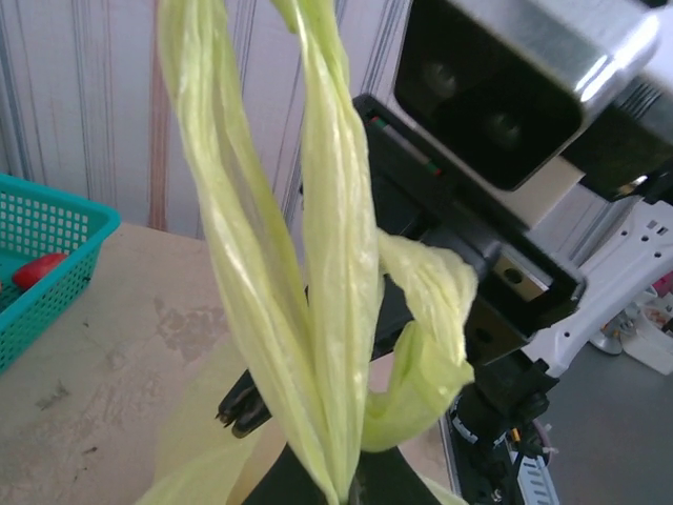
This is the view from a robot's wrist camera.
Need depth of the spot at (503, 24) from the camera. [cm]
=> 7.3 centimeters
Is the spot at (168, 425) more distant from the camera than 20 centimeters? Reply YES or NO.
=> YES
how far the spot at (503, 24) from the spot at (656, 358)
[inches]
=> 34.0 inches
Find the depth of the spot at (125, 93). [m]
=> 0.614 meters
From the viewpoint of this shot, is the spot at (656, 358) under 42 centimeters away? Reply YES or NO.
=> NO
